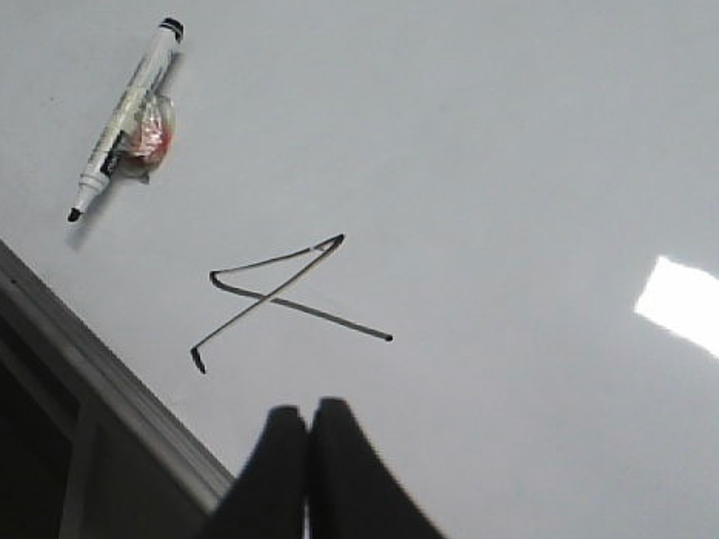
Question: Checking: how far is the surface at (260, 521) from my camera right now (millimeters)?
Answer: 80 mm

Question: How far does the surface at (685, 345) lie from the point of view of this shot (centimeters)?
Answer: 32.1 cm

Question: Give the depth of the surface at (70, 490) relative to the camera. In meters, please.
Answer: 0.489 m

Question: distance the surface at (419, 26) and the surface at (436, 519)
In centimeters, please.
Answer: 26.4 cm

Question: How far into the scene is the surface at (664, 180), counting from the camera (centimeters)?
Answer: 35.3 cm

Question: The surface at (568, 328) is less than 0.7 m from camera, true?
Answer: yes

